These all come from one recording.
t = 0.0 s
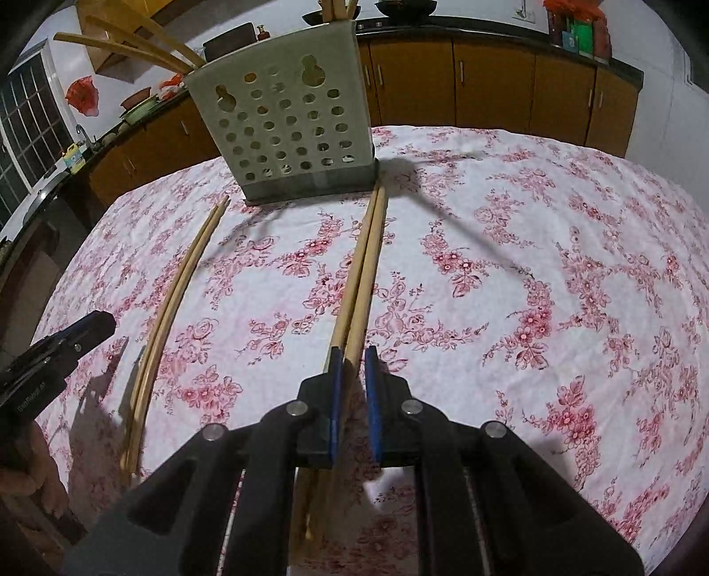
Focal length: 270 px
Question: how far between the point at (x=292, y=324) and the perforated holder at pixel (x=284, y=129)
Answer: 146 millimeters

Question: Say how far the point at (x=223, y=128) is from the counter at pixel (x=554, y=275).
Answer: 267 millimeters

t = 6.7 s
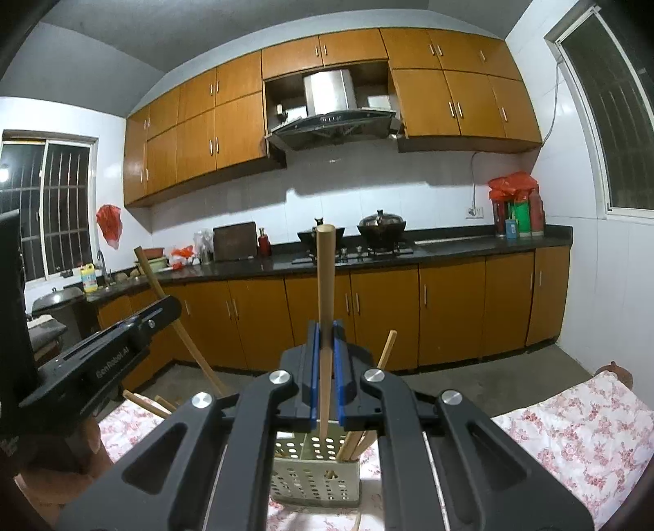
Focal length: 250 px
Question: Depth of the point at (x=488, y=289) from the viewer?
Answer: 1243 millimeters

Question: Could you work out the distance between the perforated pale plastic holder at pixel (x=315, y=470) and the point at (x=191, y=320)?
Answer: 1729 millimeters

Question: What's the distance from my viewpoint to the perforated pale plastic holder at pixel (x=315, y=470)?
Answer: 203 millimeters

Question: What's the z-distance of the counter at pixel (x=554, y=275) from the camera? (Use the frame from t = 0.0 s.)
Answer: 141 millimeters

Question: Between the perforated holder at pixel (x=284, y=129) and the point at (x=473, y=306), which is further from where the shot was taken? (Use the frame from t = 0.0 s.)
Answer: The perforated holder at pixel (x=284, y=129)

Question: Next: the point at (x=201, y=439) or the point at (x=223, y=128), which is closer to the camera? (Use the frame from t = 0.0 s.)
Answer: The point at (x=201, y=439)

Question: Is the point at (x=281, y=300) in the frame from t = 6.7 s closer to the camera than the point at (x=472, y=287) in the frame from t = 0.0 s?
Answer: No

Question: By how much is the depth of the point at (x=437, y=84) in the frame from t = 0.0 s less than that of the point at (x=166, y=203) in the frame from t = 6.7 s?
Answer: 1187 millimeters

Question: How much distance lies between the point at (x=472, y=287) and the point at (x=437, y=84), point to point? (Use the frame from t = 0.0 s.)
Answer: 1292 millimeters

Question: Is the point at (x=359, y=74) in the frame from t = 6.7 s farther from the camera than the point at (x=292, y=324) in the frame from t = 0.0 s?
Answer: Yes

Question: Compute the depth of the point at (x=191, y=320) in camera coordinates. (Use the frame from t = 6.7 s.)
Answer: 1622 millimeters

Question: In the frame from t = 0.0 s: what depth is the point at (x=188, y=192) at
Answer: 306 millimeters

